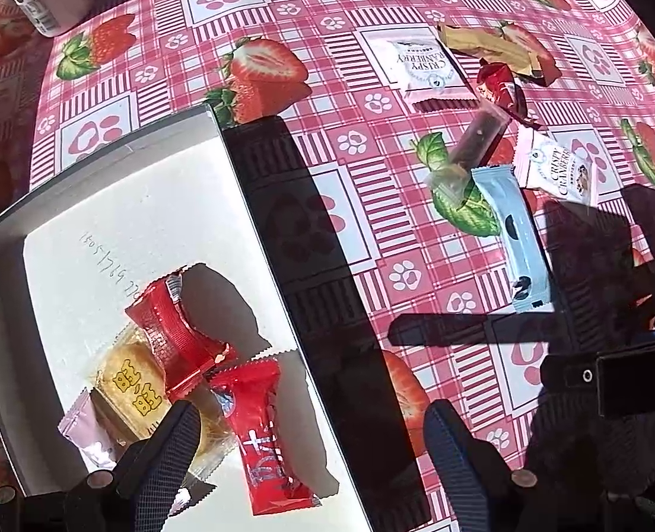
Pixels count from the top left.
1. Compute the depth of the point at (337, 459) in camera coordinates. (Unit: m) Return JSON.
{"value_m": 0.191}
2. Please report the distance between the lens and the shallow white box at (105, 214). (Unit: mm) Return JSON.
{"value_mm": 208}
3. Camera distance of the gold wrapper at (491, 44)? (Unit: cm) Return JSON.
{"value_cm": 24.4}
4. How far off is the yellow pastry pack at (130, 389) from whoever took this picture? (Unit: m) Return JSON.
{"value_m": 0.176}
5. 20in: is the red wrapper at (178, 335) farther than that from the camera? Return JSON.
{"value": false}
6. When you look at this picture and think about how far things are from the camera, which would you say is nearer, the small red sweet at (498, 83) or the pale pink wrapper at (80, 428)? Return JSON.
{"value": "pale pink wrapper"}
